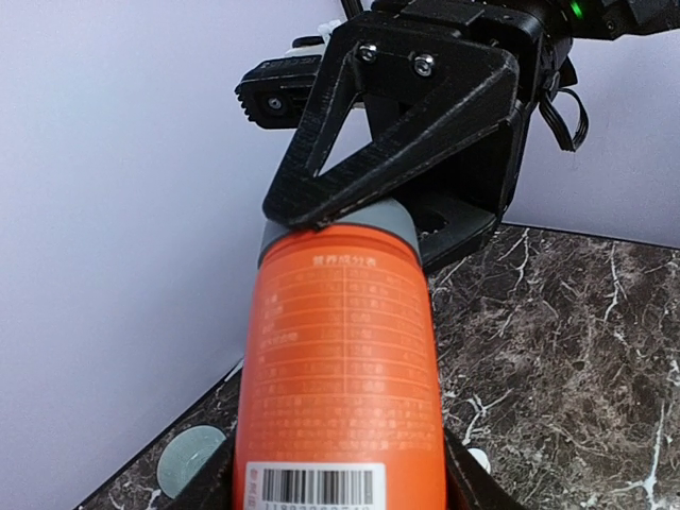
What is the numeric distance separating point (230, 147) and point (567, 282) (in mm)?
577

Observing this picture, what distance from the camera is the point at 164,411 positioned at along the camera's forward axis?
52.4 cm

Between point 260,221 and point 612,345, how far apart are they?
0.571 meters

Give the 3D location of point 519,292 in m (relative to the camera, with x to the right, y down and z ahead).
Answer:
(0.290, 0.055, 0.510)

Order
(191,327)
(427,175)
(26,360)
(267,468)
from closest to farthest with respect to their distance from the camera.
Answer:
(267,468) < (427,175) < (26,360) < (191,327)

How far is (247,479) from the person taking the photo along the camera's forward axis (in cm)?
6.6

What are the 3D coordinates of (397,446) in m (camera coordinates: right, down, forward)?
(0.014, 0.039, 0.068)

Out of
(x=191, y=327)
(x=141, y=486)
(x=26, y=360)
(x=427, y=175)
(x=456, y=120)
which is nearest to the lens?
(x=456, y=120)

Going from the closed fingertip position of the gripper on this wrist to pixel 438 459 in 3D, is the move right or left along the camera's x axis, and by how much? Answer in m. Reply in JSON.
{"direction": "right", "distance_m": 0.022}

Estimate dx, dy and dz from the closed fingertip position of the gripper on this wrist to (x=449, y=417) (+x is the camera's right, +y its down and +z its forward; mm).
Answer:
(138, 135, 295)

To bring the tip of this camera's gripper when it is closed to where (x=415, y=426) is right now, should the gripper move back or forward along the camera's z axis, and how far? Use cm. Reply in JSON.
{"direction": "back", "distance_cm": 2.0}

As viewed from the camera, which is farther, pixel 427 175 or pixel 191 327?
pixel 191 327

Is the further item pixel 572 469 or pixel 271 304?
pixel 572 469

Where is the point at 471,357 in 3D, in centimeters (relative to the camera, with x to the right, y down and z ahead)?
(18.7, 13.4, 44.9)

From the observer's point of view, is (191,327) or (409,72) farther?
(191,327)

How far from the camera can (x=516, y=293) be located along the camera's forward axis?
509mm

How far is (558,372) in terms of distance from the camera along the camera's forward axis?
1.225 feet

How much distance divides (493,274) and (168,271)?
51.6cm

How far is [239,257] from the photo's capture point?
59.4 cm

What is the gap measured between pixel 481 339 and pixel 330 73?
17.76 inches

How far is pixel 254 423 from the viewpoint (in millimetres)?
75

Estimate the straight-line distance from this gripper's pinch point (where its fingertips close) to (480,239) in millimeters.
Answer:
103

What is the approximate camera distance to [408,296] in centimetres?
9.3

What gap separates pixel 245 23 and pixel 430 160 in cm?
59.4

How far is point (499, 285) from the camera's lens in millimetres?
540

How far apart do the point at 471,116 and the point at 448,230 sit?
65mm

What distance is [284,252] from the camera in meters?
0.098
